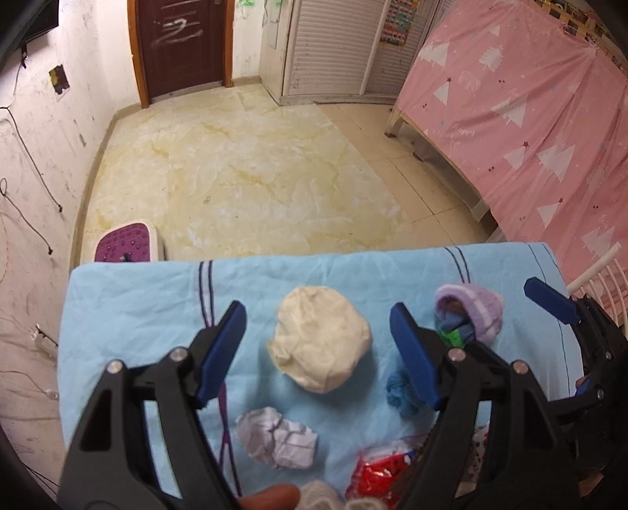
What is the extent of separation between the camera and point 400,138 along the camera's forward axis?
1705mm

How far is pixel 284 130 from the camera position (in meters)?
1.500

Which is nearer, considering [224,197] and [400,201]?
[224,197]

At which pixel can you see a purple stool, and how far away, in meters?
[129, 247], 0.775 meters

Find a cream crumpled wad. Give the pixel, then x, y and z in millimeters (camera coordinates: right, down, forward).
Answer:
(322, 337), at (2, 43, 109)

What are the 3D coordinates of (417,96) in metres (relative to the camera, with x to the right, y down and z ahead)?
(0.666, -1.006, 1.282)

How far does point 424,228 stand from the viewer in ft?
4.092

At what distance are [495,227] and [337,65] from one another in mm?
1717

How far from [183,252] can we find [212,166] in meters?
0.564

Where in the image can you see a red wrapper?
[384, 475]

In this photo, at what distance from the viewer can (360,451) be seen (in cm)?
10.6

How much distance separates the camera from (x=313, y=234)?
1.106m

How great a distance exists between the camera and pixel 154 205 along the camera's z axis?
3.395ft

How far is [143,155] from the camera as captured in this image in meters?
1.205

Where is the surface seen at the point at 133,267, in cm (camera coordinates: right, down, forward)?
(-13.6, 1.5, 14.0)

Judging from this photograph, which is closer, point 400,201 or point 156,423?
point 156,423

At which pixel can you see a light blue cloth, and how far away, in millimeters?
(129, 298), 127 millimeters

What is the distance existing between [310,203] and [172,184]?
0.775 metres

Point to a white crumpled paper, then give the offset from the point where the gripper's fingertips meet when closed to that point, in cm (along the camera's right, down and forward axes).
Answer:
(278, 439), offset (-1.8, 5.7, -4.4)

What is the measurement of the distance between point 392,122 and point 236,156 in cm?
115.2

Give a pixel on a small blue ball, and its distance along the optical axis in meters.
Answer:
[400, 392], 0.115 meters

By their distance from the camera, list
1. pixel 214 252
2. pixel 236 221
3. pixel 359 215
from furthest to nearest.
1. pixel 359 215
2. pixel 236 221
3. pixel 214 252

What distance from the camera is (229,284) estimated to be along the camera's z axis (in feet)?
0.491
